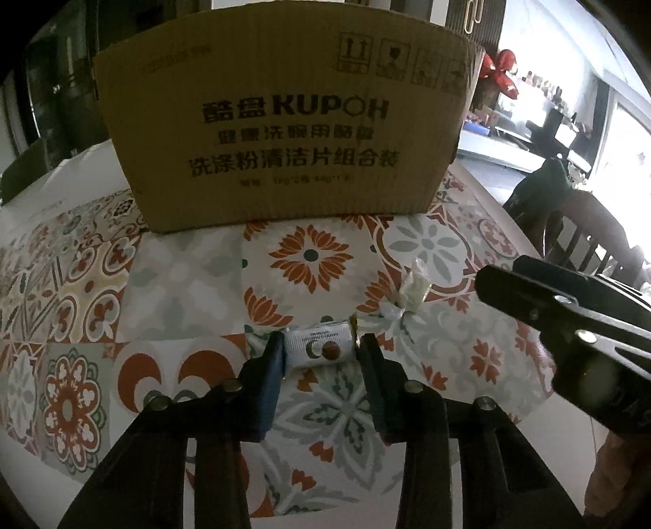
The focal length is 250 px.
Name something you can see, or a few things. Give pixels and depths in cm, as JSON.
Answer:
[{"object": "small wrapped candy", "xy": [413, 291], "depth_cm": 14.0}, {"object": "patterned tablecloth", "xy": [171, 285], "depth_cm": 14.2}, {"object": "cardboard box", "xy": [285, 122], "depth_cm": 11.8}, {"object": "white snack packet", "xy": [320, 348], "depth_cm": 11.6}]

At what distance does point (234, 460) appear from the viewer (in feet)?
0.159

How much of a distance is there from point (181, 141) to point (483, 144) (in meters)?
2.514

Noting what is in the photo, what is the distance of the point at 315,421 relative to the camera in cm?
10.4

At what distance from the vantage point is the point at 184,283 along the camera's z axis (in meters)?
0.144

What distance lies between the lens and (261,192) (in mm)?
156

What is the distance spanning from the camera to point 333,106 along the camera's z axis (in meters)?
0.113

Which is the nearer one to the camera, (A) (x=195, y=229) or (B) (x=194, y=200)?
(B) (x=194, y=200)

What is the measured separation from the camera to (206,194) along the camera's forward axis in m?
0.146

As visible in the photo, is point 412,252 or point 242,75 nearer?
point 242,75

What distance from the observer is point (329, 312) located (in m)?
0.140

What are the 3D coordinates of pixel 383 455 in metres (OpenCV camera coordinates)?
(0.029, 0.085, 0.095)

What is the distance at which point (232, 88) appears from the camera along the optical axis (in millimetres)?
95

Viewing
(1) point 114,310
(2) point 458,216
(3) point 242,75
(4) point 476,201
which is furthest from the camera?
(4) point 476,201

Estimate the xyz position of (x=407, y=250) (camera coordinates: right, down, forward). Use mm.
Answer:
(62, -19, 175)

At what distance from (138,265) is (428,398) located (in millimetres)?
196

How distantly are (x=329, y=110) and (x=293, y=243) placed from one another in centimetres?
9.1

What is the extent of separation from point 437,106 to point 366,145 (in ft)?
0.174
